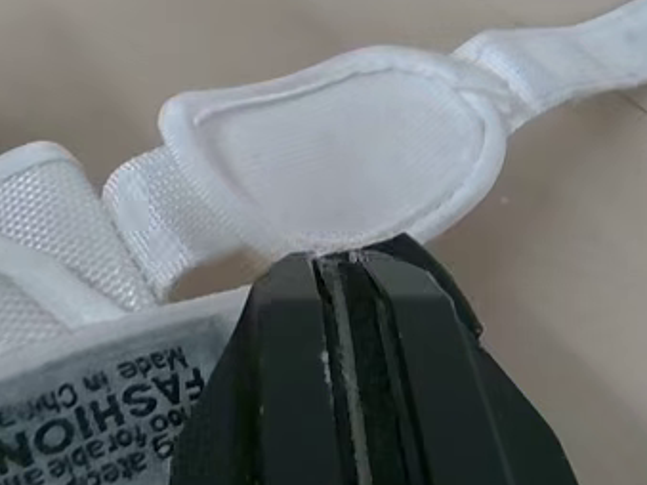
which farther the point at column 422, row 144 vs the point at column 54, row 329: the point at column 422, row 144
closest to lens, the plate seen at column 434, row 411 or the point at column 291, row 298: not in this picture
3D distance between the point at column 325, row 375 and the point at column 104, row 466: 3 cm
loose strap pixel: column 327, row 144
